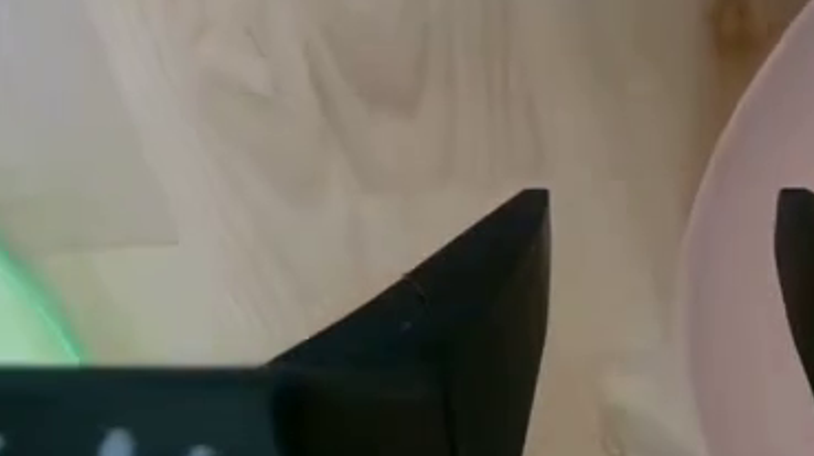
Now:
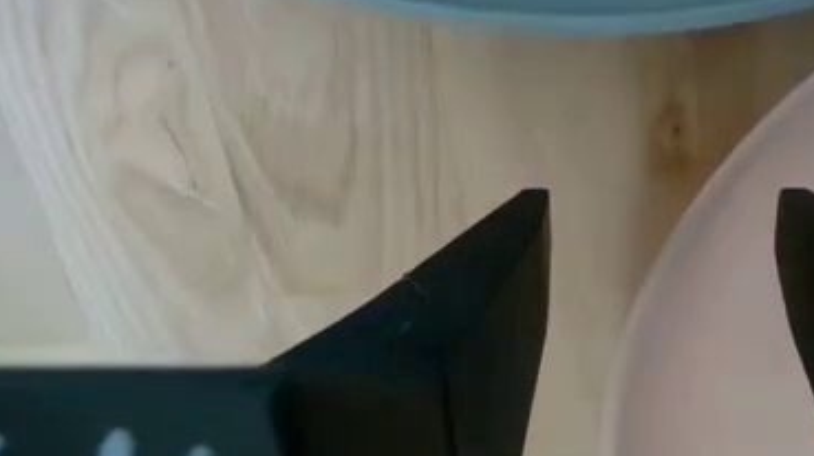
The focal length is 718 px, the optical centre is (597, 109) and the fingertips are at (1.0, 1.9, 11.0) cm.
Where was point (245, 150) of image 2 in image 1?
[323, 49]
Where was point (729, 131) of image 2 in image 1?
[789, 6]
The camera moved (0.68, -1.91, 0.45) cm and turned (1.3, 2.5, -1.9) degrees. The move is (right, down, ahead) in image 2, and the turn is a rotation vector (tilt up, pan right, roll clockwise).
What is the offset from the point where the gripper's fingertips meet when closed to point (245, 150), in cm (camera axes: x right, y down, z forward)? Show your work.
Match in image 1: (323, 49)
Lens distortion: small
Without the rotation = (323, 49) rotated by (-1.3, -2.5, 1.9) degrees = (289, 55)
Disparity in y = 55 - 150 = -95 px
Pixels from centre = 55 - 109 = -54 px
Depth = (focal length * move down - pixels from centre * move ahead) / disparity = (718 * (-1.91) - (-54) * 0.45) / (-95) = (-1371.38 - (-24.3)) / (-95) = -1347.08 / (-95) = 14.2 cm
Right of the camera = (x - centre x) * depth / focal length = (245 - 597) * 14.2 / 718 = -7.0 cm
Down from the camera = (y - centre y) * depth / focal length = (150 - 109) * 14.2 / 718 = 0.8 cm
From the fingertips = (right, down, depth) - fingertips = (-7.0, 0.8, 14.2) - (1.0, 1.9, 11.0) = (-8.0, -1.1, 3.2) cm
Between the fingers? no
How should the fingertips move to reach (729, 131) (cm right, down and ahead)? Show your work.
Match in image 1: (789, 6)
Lens distortion: small
Without the rotation = (789, 6) rotated by (-1.3, -2.5, 1.9) degrees = (758, 29)
Disparity in y = 29 - 131 = -102 px
Pixels from centre = 29 - 109 = -80 px
Depth = (focal length * move down - pixels from centre * move ahead) / disparity = (718 * (-1.91) - (-80) * 0.45) / (-102) = (-1371.38 - (-36)) / (-102) = -1335.38 / (-102) = 13.1 cm
Right of the camera = (x - centre x) * depth / focal length = (729 - 597) * 13.1 / 718 = 2.4 cm
Down from the camera = (y - centre y) * depth / focal length = (131 - 109) * 13.1 / 718 = 0.4 cm
From the fingertips = (right, down, depth) - fingertips = (2.4, 0.4, 13.1) - (1.0, 1.9, 11.0) = (1.4, -1.5, 2.1) cm
Between the fingers? no
